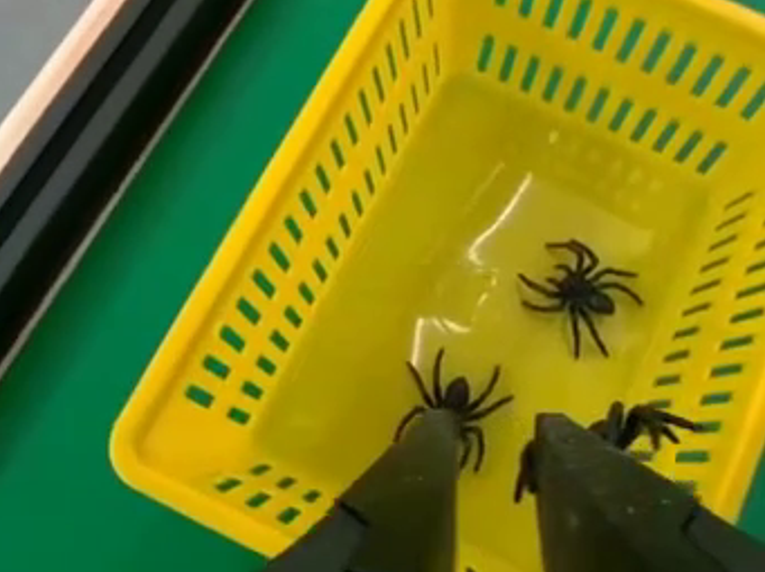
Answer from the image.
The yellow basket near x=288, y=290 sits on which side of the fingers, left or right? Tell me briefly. The yellow basket near x=288, y=290? left.
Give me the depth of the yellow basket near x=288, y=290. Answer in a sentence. I'd say 0.173 m.
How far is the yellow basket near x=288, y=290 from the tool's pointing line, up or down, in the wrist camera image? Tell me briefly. Looks like 0.002 m up.
